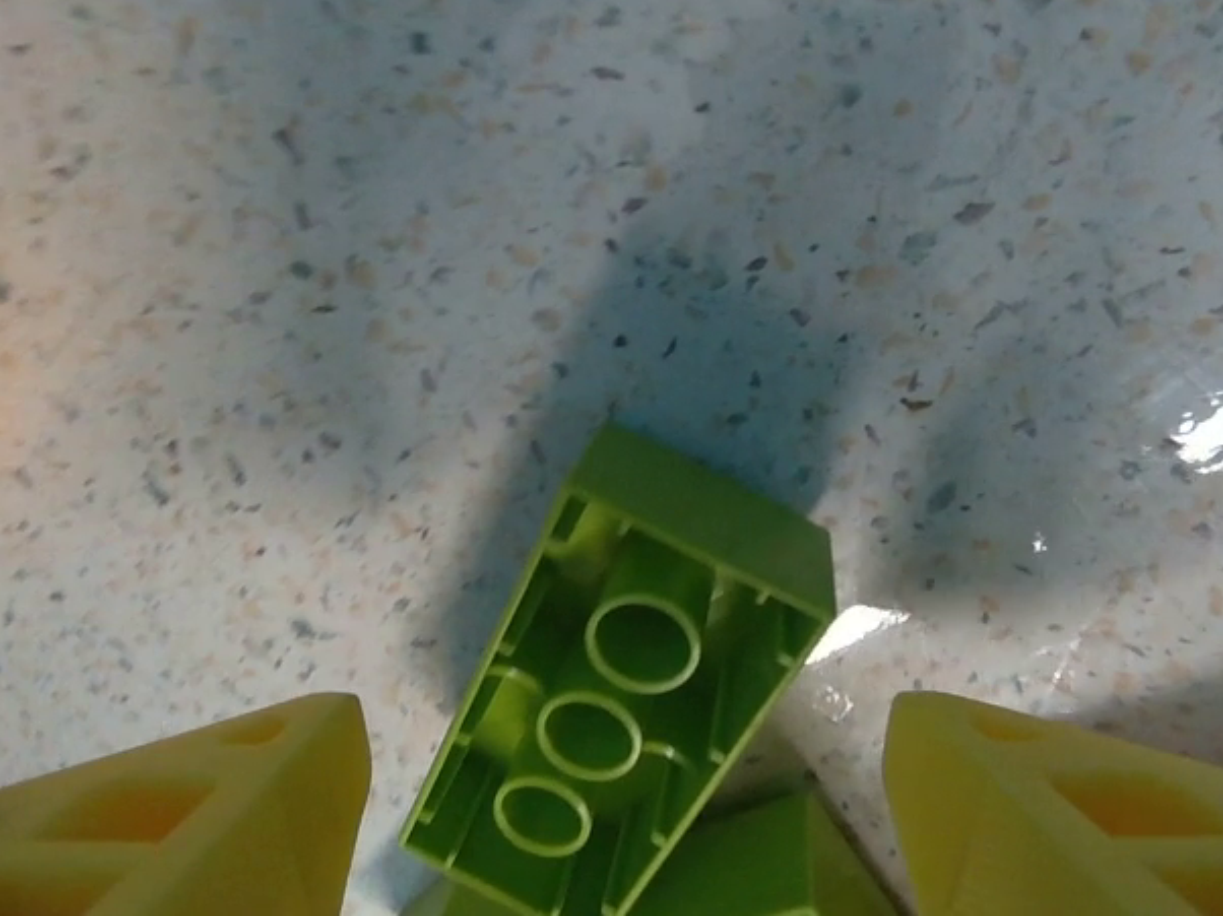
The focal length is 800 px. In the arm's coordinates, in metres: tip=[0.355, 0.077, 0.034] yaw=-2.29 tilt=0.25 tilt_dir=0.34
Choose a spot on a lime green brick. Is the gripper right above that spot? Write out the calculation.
Lime green brick: at (620, 693)
Where the gripper would land: (626, 725)
Offset right in the image ~ 0.000 m
Offset up in the image ~ 0.004 m
Image right, in the arm's axes = (cos(yaw), sin(yaw)) = (cos(-2.29), sin(-2.29)) = (-0.659, -0.752)
Image up, in the arm's axes = (-sin(yaw), cos(yaw)) = (0.752, -0.659)
Move = offset right * image right + offset up * image up = 0.000 * (-0.659, -0.752) + 0.004 * (0.752, -0.659) = (0.003, -0.003) m
Goal = tip + move = (0.355, 0.077) + (0.003, -0.003) = (0.358, 0.074) m
Distance to move = sqrt(0.003**2 + (-0.003)**2) = 0.004 m
Lined up (within 0.02 m)? 0.004 < 0.02, so yes
